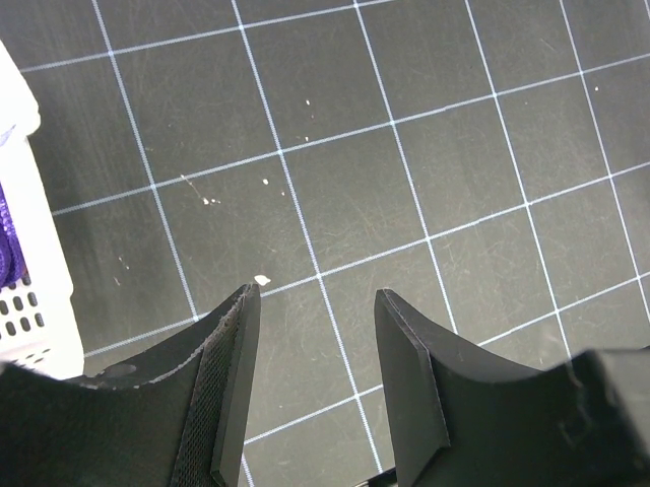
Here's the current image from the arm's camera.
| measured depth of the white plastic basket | 286 mm. |
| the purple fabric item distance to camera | 229 mm. |
